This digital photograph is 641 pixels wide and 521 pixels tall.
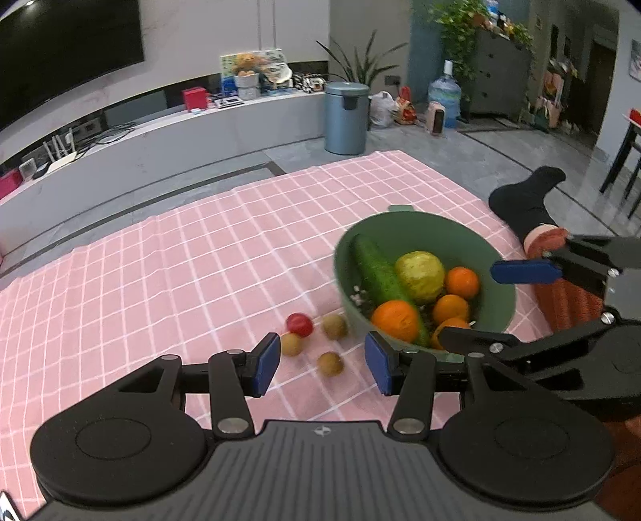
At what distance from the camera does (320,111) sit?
5.554 feet

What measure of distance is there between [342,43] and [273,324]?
212.4cm

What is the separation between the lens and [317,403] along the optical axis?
267mm

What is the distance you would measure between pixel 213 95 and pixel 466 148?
5.755 ft

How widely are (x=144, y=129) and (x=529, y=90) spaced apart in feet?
13.359

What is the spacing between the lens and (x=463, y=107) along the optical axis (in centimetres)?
224.2

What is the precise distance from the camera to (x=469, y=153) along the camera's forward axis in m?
1.780

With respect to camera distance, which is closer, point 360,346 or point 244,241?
point 360,346

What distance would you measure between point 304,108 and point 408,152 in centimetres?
69.1

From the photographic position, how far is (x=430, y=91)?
6.621 ft

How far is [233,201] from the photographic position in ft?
1.697

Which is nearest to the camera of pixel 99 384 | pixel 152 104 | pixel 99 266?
pixel 99 384

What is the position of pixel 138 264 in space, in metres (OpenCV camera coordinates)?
(-0.286, -0.003, 0.402)

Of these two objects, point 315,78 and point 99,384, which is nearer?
point 99,384

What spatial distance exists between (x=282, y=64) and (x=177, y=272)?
1.720 meters

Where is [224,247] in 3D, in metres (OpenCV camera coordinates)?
(-0.145, -0.029, 0.428)

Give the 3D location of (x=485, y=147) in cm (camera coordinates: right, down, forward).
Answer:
(124.7, -91.0, 190.5)

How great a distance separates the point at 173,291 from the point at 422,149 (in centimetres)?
181.1

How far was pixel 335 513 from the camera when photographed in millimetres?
36

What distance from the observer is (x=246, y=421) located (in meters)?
0.061

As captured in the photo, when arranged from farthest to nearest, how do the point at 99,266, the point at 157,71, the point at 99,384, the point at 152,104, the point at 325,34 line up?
the point at 325,34
the point at 152,104
the point at 157,71
the point at 99,266
the point at 99,384

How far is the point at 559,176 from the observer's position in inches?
17.80

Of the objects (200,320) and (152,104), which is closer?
(200,320)
